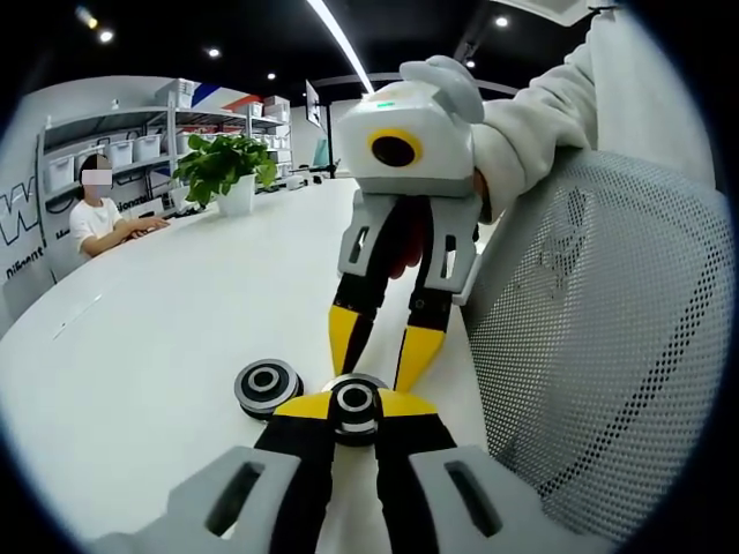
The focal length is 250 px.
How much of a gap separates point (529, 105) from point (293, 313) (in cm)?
31.8

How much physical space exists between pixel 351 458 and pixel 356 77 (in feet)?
17.924

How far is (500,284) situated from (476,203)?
106 mm

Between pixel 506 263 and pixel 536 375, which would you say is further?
pixel 506 263

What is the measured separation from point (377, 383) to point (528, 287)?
5.72 inches

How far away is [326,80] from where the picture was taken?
3684mm

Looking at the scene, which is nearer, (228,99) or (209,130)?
(209,130)

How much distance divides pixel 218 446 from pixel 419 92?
22.9 centimetres

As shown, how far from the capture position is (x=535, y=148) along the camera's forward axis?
0.155 meters

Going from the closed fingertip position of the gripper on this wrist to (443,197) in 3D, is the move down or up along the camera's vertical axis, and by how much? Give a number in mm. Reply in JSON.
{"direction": "up", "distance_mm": 112}

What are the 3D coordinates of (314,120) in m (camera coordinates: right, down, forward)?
(-0.422, -1.361, 1.707)

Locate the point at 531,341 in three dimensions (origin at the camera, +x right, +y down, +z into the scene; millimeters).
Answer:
(123, 44, 145)

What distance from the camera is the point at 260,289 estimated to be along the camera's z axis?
271mm

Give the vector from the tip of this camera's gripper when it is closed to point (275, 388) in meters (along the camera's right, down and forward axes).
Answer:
(-0.056, 0.005, 0.012)

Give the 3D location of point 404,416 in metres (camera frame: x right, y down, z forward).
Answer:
(0.015, 0.051, 0.081)

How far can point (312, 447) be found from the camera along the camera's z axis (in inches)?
2.49

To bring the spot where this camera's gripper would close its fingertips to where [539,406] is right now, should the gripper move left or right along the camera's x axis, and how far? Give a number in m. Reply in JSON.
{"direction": "right", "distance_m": 0.108}

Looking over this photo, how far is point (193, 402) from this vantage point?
5.01 inches

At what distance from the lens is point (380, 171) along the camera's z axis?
0.432 ft

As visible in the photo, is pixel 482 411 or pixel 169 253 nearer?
pixel 482 411

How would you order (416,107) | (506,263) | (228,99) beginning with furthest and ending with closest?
(228,99) → (506,263) → (416,107)

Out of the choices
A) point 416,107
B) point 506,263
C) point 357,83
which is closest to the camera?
point 416,107

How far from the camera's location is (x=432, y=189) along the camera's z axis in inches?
5.42

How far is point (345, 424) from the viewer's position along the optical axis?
0.114 metres

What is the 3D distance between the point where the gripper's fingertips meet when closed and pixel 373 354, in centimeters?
6.4

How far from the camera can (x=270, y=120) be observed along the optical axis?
322.8cm

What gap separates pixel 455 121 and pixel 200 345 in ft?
0.850
